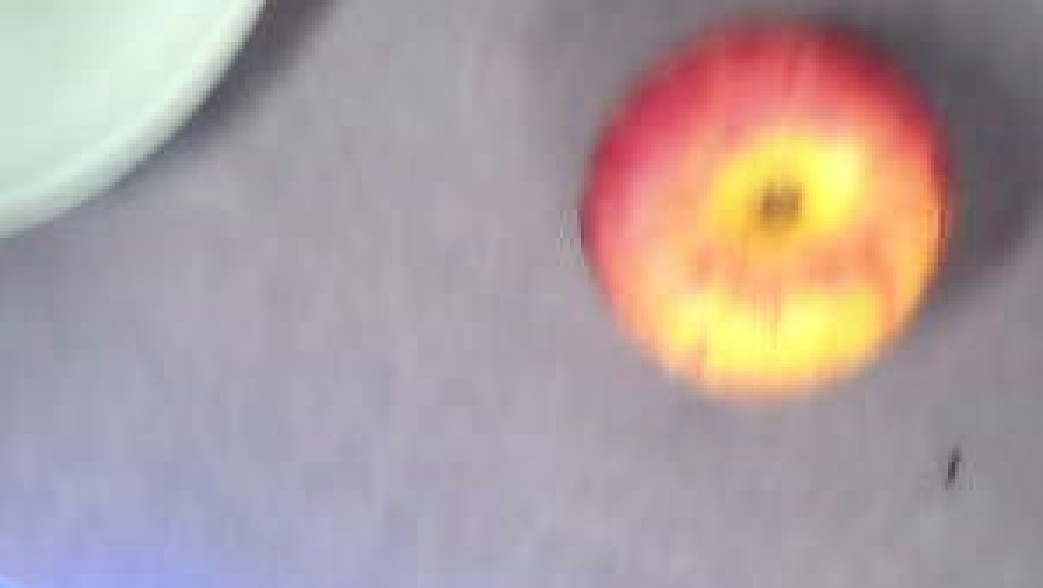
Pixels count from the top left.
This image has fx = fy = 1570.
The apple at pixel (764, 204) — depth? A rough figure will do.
approx. 29 cm
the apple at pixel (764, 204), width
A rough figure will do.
approx. 7 cm
